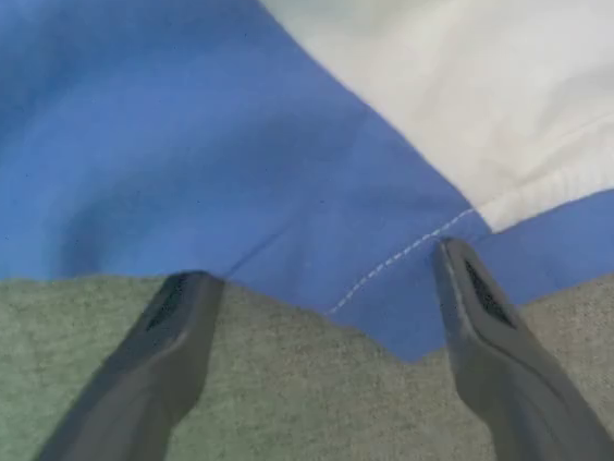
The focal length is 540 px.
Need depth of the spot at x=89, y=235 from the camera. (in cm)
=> 9.4 cm
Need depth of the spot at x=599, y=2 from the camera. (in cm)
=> 11.8 cm
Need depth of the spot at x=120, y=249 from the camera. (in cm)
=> 9.7 cm
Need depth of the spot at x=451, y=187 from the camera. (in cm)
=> 11.4 cm
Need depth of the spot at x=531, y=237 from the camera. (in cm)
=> 12.3 cm
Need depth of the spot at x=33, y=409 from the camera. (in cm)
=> 9.8 cm
